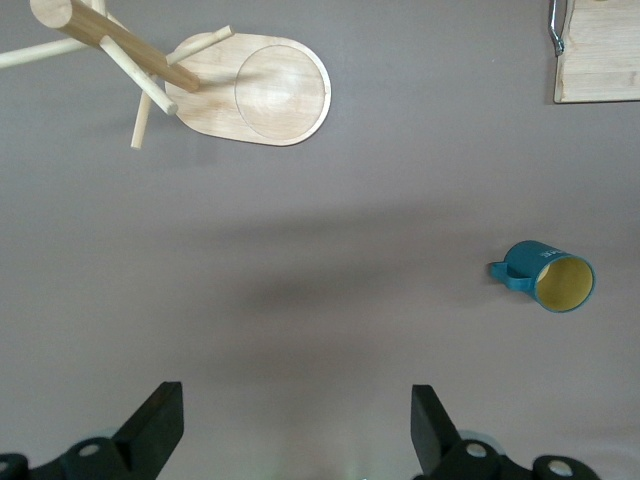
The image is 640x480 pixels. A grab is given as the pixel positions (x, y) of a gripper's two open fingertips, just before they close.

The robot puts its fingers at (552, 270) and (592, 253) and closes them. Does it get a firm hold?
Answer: Yes

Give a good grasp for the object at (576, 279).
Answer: [[530, 303], [569, 248]]

